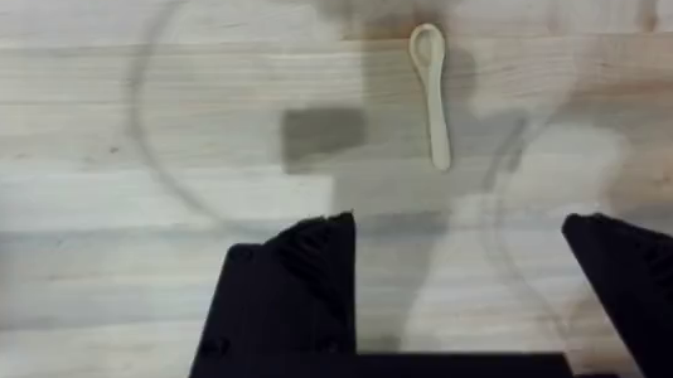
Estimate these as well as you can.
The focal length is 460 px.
Input: what depth is the spot at pixel column 272, row 4 at
Answer in inches.
Output: 12.9 in
Input: Which is the more faraway one, the spot at pixel column 386, row 6 or the spot at pixel column 529, row 330?
Output: The spot at pixel column 529, row 330
Input: Where along the depth axis is the spot at pixel column 482, row 73, counting from the camera in inches?
Output: 13.6 in
